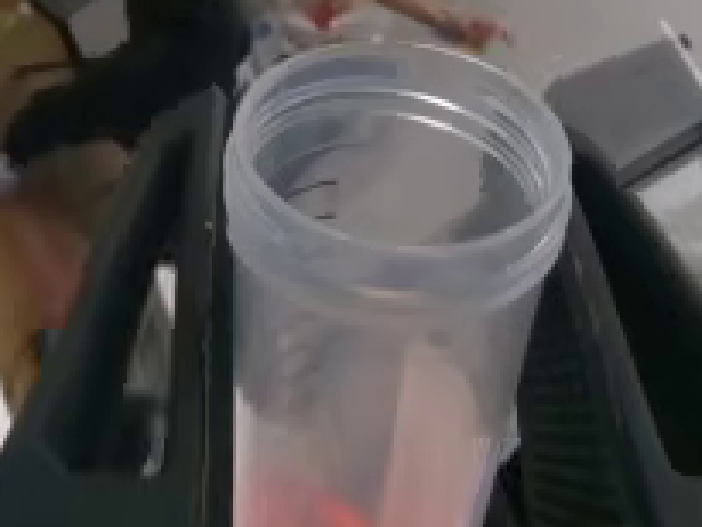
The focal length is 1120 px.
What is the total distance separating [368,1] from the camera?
2.420m

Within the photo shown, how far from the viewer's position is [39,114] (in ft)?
7.341

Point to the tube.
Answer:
[371,384]

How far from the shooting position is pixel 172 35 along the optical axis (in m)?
2.175

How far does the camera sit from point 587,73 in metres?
1.936
